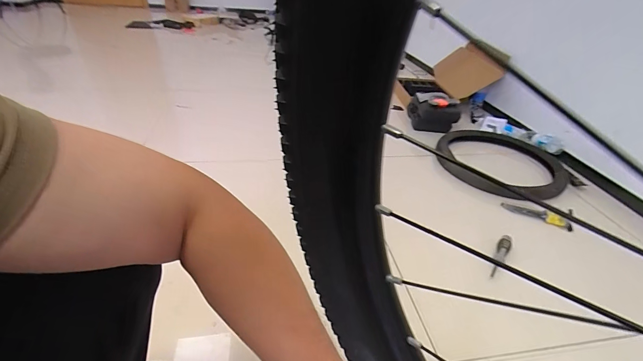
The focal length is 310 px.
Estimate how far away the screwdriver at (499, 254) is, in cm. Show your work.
Edge pixels: (510, 236), (490, 277)
Actual span across the view: about 12.2 cm
Span in the image = sqrt((510 - 490)^2 + (277 - 236)^2) = 46 px
Depth = focal length * actual span / span in the image = 310 * 12.2 / 46 = 82.2 cm
